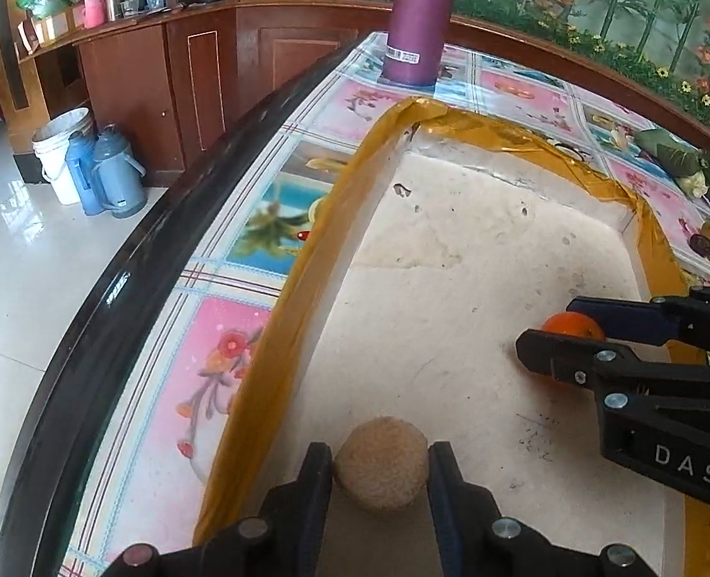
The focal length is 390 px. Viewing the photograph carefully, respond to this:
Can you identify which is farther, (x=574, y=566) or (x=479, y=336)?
(x=479, y=336)

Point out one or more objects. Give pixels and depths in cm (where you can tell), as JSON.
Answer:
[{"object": "orange", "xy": [573, 324], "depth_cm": 14.8}, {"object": "round tan fruit", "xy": [381, 472], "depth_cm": 10.4}, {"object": "purple flask", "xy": [424, 0]}]

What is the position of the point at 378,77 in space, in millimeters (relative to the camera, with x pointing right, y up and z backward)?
(22, 237, -388)

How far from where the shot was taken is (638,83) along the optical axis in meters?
0.944

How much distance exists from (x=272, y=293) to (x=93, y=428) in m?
0.102

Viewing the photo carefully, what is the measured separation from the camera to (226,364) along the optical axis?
15.4cm

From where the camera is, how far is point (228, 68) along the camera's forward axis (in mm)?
1178

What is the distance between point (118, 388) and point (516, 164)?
0.268 m

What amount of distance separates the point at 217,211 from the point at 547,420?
0.202m

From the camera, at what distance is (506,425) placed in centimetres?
14.3

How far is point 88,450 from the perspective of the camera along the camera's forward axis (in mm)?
121

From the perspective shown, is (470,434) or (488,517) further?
(470,434)

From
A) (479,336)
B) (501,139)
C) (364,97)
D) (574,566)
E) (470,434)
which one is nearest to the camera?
(574,566)

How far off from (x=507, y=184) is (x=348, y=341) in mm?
172

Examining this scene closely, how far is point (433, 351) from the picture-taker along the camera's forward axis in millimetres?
164

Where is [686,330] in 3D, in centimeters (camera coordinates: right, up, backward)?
(13.9, -1.1, -11.9)

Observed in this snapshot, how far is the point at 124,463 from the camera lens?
121 mm

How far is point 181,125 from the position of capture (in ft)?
4.076
